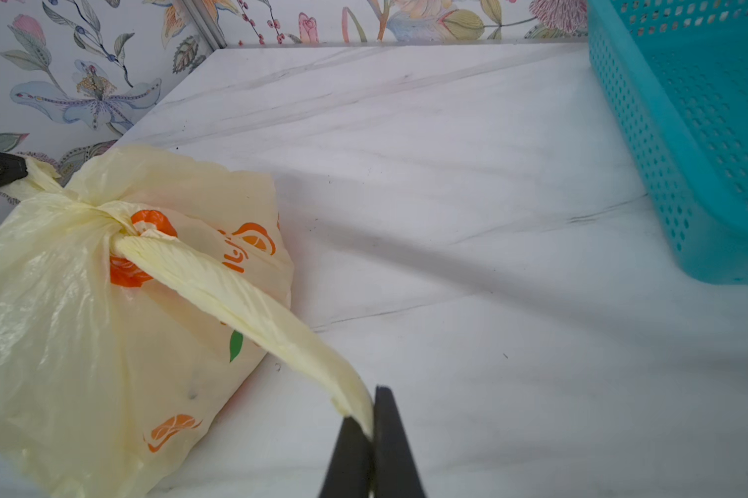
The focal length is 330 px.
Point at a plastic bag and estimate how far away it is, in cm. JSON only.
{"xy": [79, 354], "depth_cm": 18.3}
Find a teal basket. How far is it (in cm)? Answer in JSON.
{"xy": [723, 19], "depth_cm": 35.4}
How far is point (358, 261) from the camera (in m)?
0.321
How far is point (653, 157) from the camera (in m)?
0.247
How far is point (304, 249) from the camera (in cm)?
34.7
